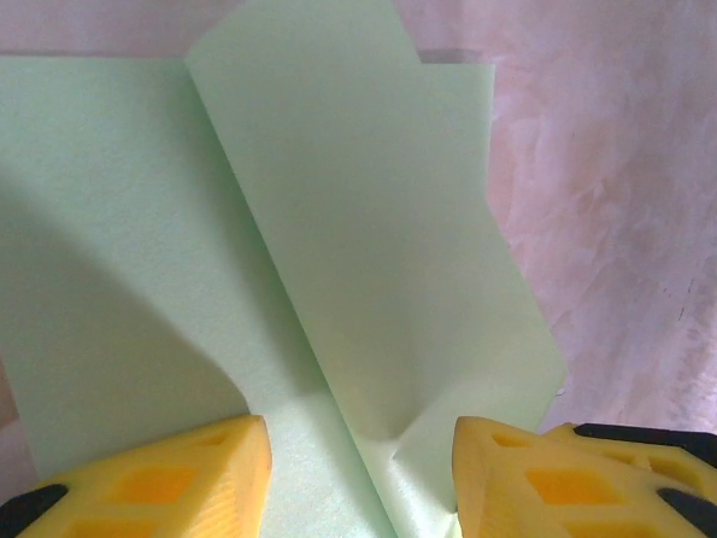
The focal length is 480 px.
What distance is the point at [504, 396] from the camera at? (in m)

0.146 meters

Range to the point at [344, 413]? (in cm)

10.5 centimeters

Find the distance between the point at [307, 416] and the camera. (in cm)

10.0 centimeters

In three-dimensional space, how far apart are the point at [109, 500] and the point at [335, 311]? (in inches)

1.9 inches

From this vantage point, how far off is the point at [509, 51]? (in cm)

10.9 centimeters

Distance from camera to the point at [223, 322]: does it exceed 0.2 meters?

no

